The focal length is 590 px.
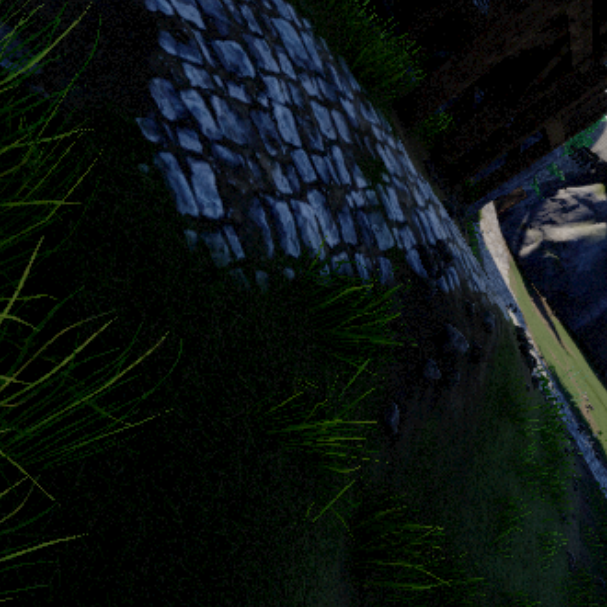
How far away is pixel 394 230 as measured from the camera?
204 inches

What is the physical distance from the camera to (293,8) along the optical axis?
208 inches

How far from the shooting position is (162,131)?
2.91 m

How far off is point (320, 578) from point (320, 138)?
3039 millimetres

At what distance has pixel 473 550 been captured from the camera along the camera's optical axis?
22.5 ft

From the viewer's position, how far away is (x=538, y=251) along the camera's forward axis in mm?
41182

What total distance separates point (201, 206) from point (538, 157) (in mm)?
13125

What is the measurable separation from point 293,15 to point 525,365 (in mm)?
8499

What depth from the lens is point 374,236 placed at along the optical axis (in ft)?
15.7

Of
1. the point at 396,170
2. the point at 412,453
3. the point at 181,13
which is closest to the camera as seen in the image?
the point at 181,13

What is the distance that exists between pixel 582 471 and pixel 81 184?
20.5m

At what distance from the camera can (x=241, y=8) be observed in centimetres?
432

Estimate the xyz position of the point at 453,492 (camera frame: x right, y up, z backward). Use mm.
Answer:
(1520, -1917, -6347)

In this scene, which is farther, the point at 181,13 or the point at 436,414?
the point at 436,414

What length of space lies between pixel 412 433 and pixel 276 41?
3.43 metres

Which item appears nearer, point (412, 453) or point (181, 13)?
point (181, 13)

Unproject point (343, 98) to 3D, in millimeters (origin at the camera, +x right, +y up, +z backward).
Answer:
(356, 1899, -5341)

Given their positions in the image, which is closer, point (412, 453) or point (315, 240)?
point (315, 240)

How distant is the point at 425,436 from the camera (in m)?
5.48

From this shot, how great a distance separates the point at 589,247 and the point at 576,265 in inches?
59.7

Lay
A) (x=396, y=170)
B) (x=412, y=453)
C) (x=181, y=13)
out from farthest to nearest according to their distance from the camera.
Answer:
(x=396, y=170)
(x=412, y=453)
(x=181, y=13)

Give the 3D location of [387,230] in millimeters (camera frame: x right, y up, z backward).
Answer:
(702, 632, -5052)

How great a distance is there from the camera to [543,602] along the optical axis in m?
9.98
